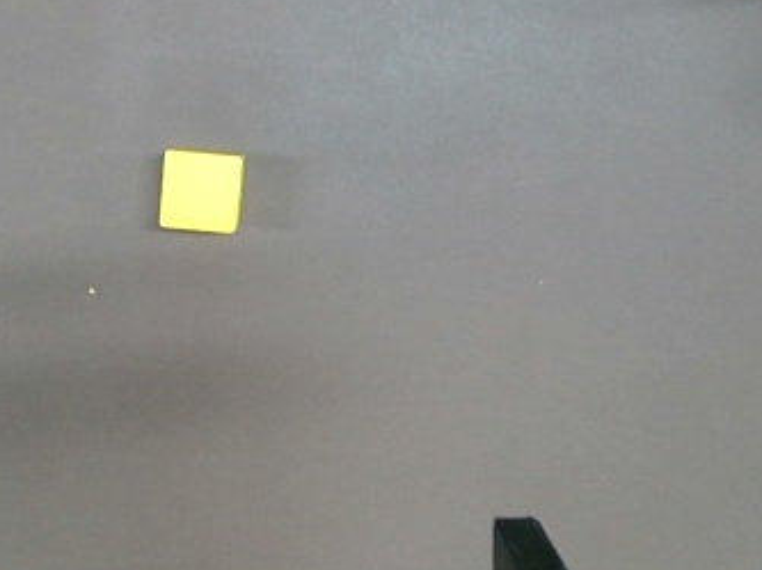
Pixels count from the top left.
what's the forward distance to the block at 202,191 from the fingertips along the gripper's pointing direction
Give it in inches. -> 15.3 in or so.
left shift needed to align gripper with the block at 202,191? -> Yes
